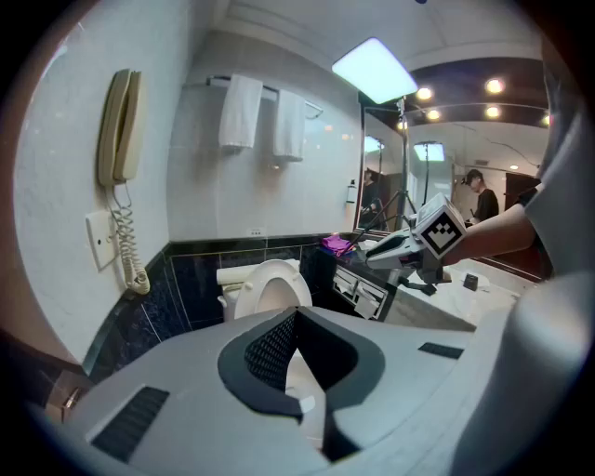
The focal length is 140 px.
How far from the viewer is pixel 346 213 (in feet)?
3.23

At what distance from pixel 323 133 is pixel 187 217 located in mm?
864

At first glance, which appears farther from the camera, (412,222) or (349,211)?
(349,211)

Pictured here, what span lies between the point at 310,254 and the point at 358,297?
394mm

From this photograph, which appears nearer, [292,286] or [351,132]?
[292,286]

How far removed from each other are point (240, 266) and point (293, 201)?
44.7 cm

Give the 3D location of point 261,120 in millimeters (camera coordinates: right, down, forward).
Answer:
(-159, -560, 559)

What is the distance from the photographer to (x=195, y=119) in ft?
1.39

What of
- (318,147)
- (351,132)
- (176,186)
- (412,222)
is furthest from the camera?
(351,132)

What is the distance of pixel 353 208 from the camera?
101.1 cm

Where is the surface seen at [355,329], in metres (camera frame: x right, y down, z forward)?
(0.034, 0.053, 0.067)

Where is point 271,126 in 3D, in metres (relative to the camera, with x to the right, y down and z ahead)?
(-0.116, -0.540, 0.588)

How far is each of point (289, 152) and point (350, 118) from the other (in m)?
0.68

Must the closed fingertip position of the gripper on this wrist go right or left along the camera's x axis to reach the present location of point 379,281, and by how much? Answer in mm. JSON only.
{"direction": "right", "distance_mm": 368}

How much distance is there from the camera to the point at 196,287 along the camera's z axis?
0.60 metres

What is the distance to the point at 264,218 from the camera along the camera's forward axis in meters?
0.70

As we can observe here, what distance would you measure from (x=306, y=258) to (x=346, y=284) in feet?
0.98

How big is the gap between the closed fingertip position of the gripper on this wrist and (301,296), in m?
0.58

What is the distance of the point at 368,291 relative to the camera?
0.60 m

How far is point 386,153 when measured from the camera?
3.632 feet

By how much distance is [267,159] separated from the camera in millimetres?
628

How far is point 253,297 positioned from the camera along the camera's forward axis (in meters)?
0.52

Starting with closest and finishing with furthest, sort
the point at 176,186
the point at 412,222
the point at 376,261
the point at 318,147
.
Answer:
the point at 412,222, the point at 376,261, the point at 176,186, the point at 318,147

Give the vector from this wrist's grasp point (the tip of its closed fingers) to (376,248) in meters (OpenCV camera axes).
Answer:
(0.183, -0.024, 0.188)

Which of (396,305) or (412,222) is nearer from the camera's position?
(412,222)

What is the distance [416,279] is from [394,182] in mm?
1168

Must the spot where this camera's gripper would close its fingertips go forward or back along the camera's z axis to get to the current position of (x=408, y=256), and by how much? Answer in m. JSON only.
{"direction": "forward", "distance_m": 0.101}
